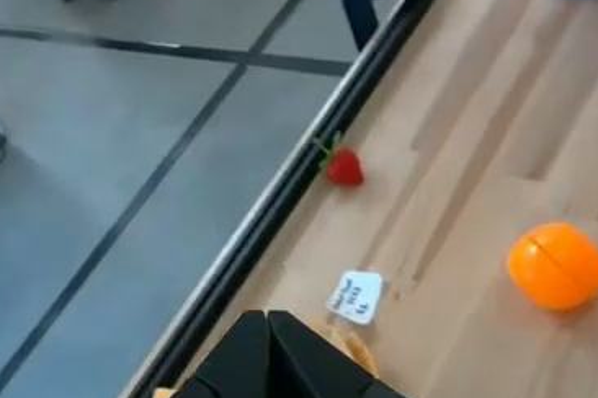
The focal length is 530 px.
What is the forward (approach-axis) distance from the jaw tips to the red fruit at <343, 173>?
(1) 229.4 cm (2) 124.5 cm (3) 36.7 cm (4) 67.6 cm
Answer:
3
Quick one: lateral offset from the jaws to the orange toy fruit at <554, 263>?
(1) right 19.0 cm (2) left 19.0 cm
Answer:
1
Please estimate how far the orange toy fruit at <554, 263> lies ahead of the gripper tips along its pointing axis.
(1) 30.8 cm (2) 20.2 cm
Answer:
2
What's the horizontal offset of the red fruit at <343, 173> from the tool tip in this view?
(1) right 9.3 cm (2) left 9.3 cm
Answer:
1
